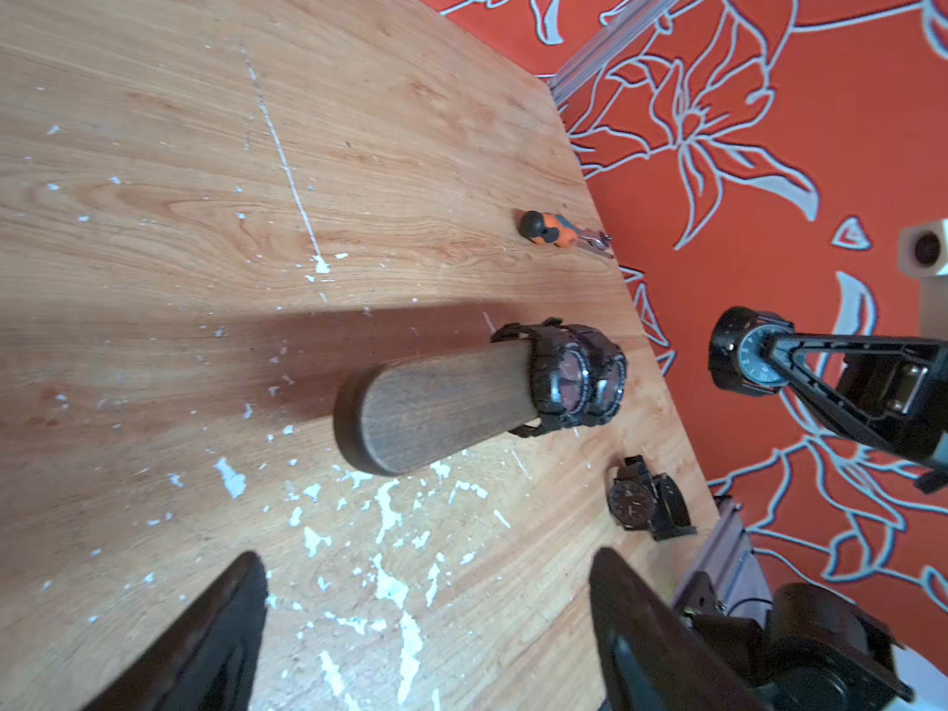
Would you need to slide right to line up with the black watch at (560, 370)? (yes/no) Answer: Yes
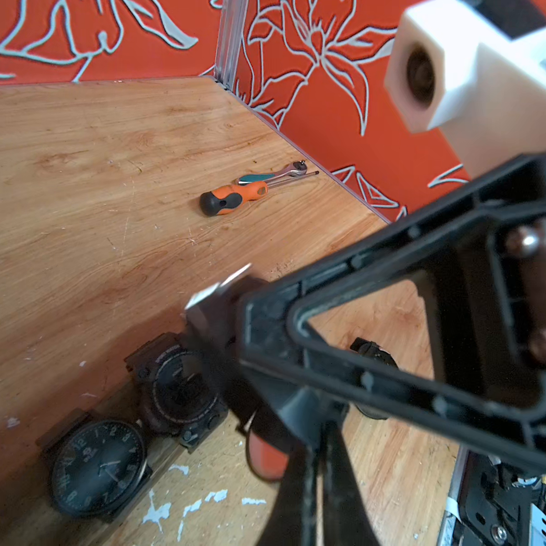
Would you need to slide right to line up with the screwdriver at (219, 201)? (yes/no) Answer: No
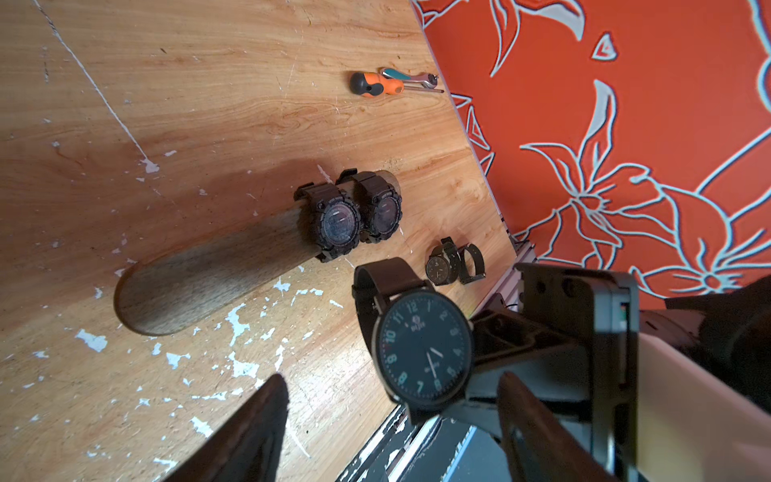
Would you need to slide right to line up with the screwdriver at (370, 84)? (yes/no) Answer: No
